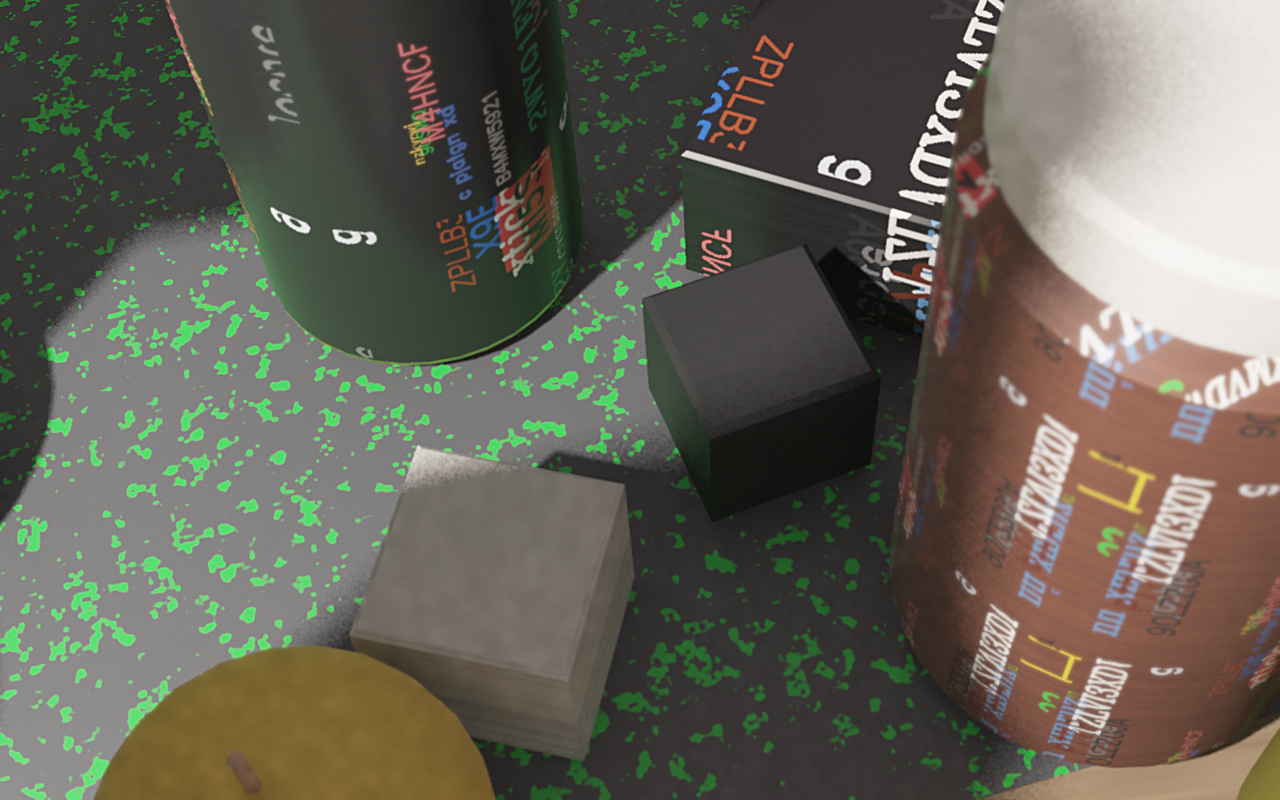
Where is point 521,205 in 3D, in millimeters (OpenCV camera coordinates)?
(-22, -36, 321)

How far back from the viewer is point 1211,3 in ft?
0.68

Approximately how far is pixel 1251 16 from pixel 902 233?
0.12m

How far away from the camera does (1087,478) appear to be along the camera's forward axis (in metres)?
0.22

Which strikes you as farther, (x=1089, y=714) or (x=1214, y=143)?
(x=1089, y=714)

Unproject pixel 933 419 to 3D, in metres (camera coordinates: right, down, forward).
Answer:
(0.043, 0.003, 0.254)

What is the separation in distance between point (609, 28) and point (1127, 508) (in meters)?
0.21

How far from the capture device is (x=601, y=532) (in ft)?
0.94

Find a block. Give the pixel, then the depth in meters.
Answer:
[502,596], 0.281 meters

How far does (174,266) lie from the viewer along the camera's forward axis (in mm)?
367

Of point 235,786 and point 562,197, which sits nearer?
point 235,786

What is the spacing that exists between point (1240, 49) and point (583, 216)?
0.607 ft

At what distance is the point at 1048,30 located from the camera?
206mm

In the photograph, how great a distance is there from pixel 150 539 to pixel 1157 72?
0.21 m

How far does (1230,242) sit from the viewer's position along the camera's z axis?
18.8 centimetres

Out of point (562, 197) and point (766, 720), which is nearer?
point (766, 720)

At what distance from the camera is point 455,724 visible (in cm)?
26.8

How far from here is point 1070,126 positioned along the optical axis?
0.648ft
